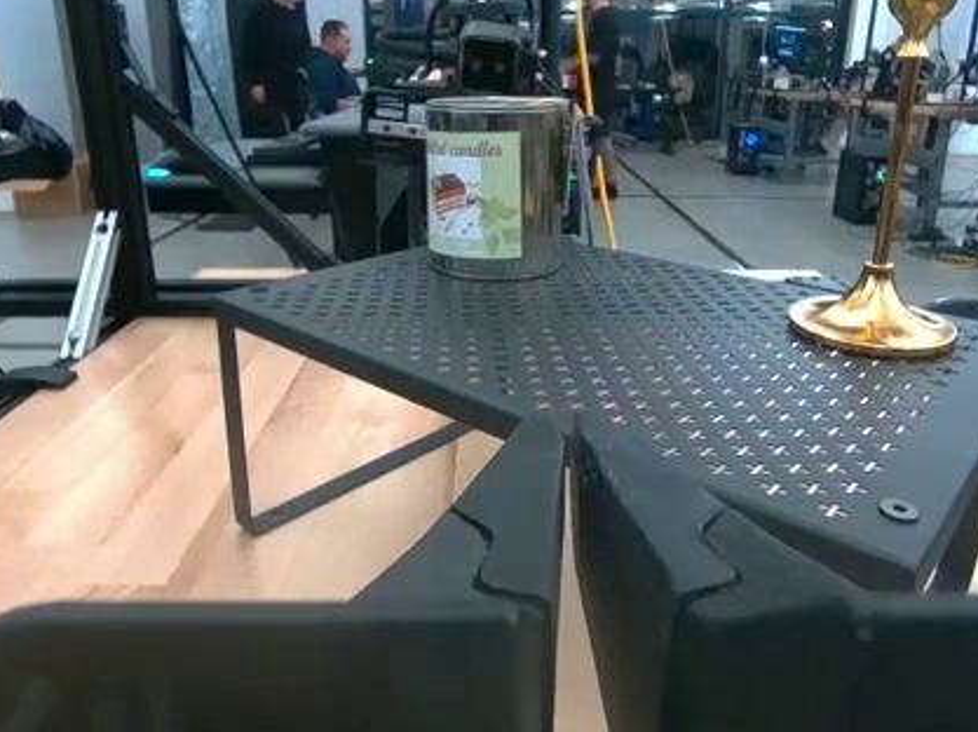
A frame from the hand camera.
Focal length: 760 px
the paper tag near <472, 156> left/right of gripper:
Left.
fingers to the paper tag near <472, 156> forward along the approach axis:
0.30 m.
